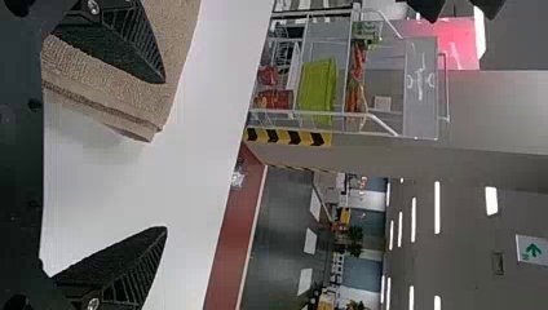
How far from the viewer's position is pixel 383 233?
1210.5cm

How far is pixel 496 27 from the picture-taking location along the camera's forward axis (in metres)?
3.760

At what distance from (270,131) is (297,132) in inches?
9.64

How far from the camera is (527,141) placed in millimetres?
1860

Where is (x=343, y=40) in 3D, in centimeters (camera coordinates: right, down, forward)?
(51.6, -90.0, 222.4)

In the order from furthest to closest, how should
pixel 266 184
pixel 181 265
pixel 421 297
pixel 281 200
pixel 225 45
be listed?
pixel 421 297, pixel 281 200, pixel 266 184, pixel 225 45, pixel 181 265

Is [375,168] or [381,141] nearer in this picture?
[381,141]

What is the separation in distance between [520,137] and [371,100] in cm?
101.6

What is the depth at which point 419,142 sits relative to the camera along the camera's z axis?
204.5 cm

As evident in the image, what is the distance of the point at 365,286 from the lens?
41.049 feet

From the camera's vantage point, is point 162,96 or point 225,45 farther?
point 225,45

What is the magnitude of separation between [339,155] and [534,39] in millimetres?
2563

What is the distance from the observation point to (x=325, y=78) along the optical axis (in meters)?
1.600

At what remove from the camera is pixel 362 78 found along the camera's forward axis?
5.993ft

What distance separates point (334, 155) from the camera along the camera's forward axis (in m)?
2.522

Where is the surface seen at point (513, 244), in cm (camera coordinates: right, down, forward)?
(252.5, 97.7, 298.3)

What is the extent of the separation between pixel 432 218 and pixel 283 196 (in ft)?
12.726
